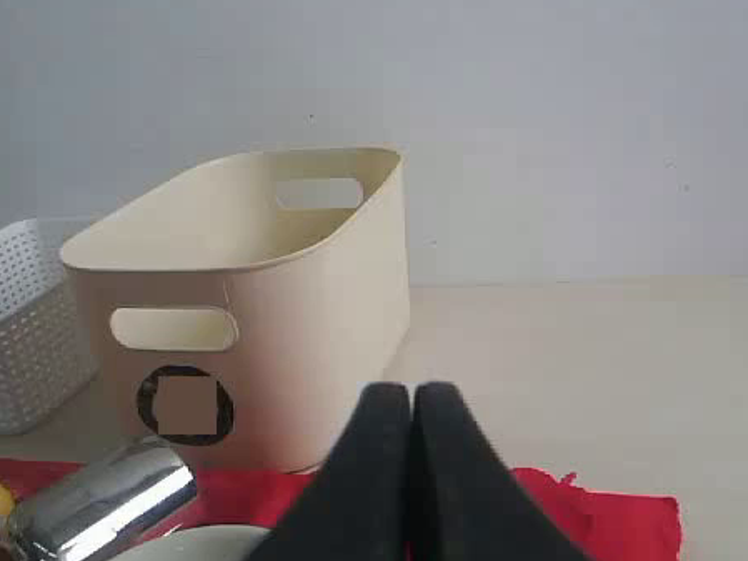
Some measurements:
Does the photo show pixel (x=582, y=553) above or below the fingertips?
below
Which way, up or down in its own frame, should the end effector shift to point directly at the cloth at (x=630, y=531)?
down
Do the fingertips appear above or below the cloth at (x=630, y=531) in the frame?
above
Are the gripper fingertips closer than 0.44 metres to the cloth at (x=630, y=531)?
yep
